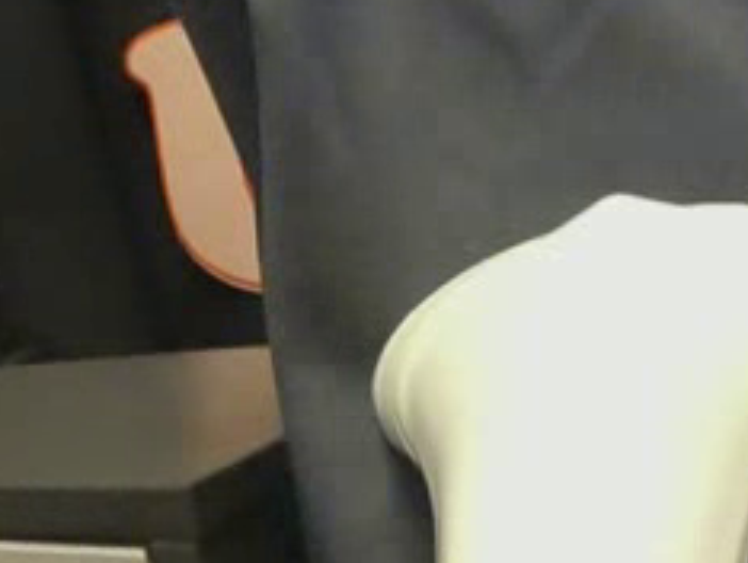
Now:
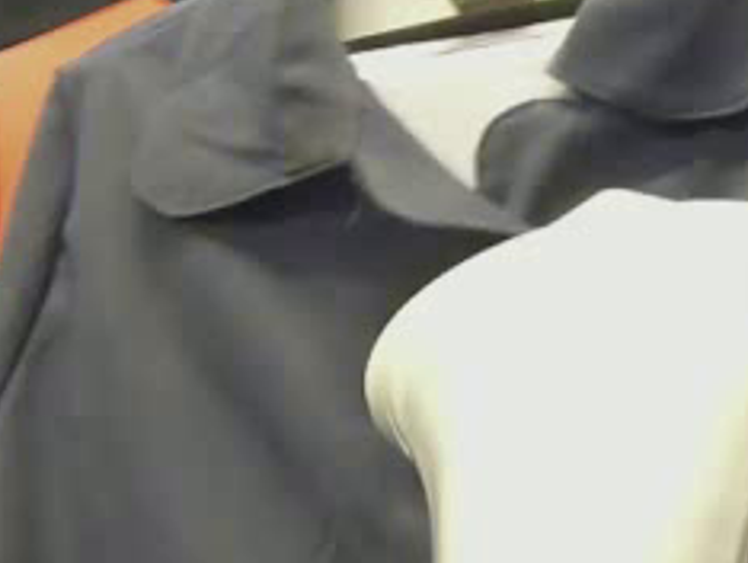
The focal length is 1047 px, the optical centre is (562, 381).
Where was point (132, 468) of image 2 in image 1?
out of view
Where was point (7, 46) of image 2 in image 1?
out of view
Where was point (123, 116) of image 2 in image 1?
out of view
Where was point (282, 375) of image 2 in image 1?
out of view
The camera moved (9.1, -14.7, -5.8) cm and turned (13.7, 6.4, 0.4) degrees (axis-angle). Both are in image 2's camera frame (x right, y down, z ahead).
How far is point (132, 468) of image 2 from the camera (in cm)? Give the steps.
In image 1: out of view, so can't triangulate
Estimated depth ≈ 34.2 cm
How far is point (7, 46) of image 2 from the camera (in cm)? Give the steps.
In image 1: out of view, so can't triangulate
Estimated depth ≈ 115.1 cm
